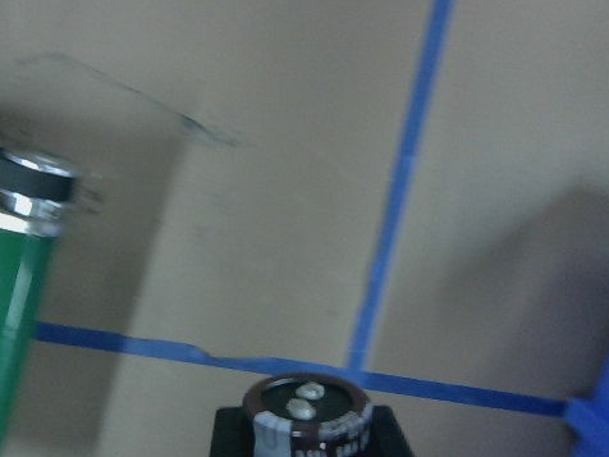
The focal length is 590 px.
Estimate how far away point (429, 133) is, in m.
0.290
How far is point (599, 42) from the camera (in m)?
0.287
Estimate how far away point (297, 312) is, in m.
0.301
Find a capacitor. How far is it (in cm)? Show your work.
Position in the image: (308, 416)
Opposite edges: (253, 452), (365, 452)
Apparent size = 365 - 253 = 112 px
Actual size: about 2.5 cm
Distance = focal length * actual size / apparent size = 590 * 2.5 / 112 = 13.2 cm
